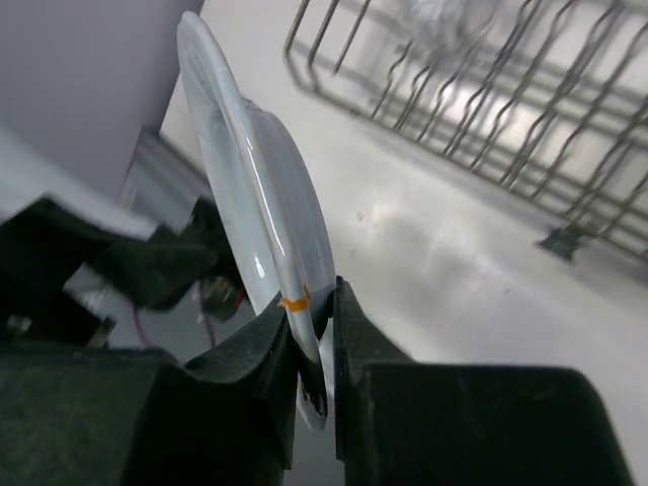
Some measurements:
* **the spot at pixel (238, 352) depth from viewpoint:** 81 mm
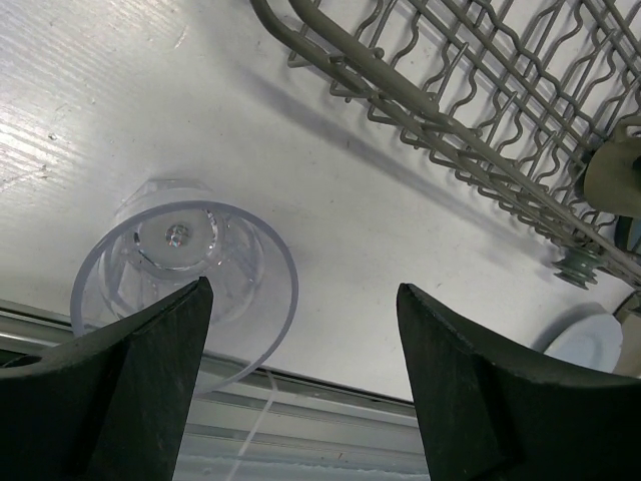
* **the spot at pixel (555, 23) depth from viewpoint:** 277 mm
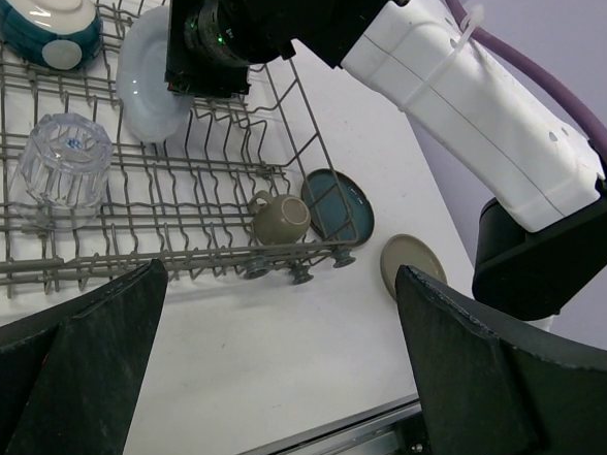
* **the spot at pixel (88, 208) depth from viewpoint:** 405 mm
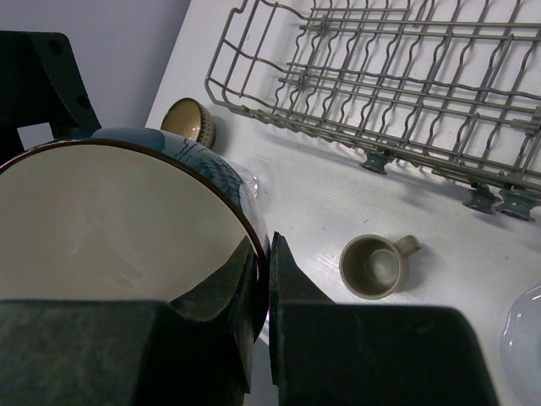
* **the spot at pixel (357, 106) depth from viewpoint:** 431 mm
